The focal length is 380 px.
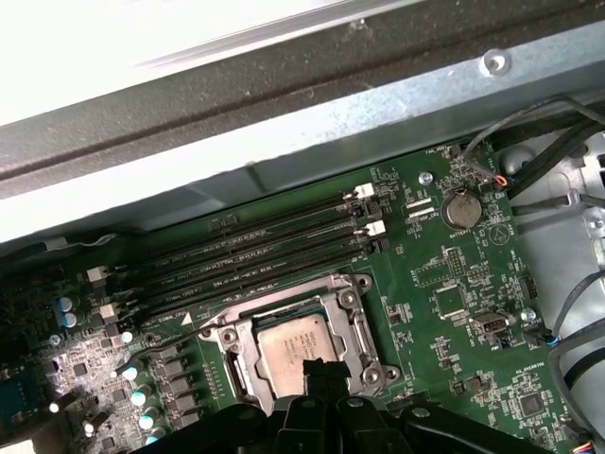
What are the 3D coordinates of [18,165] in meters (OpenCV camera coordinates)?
(-0.048, -0.011, 0.062)

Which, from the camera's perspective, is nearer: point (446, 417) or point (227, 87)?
point (227, 87)

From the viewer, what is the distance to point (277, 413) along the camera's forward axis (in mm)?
111

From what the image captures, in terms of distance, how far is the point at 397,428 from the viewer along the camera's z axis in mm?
101

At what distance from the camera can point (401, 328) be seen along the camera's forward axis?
8.52 inches

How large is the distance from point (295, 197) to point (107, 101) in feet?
0.51

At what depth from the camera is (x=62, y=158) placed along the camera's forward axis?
6.2cm

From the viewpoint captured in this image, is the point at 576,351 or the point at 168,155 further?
the point at 576,351

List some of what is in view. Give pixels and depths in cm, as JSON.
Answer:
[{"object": "chip", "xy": [296, 352], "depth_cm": 20.7}]

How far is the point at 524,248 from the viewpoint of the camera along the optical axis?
233 millimetres

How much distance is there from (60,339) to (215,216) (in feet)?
0.36

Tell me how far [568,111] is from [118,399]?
0.32 metres

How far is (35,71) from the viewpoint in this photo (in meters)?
0.23

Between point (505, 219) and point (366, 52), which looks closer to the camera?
point (366, 52)

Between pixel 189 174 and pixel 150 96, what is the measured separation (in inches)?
0.56

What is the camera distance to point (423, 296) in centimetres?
21.7

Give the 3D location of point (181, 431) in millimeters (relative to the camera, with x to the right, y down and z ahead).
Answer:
(-31, 52, 96)

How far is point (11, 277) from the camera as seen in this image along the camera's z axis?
0.21 m
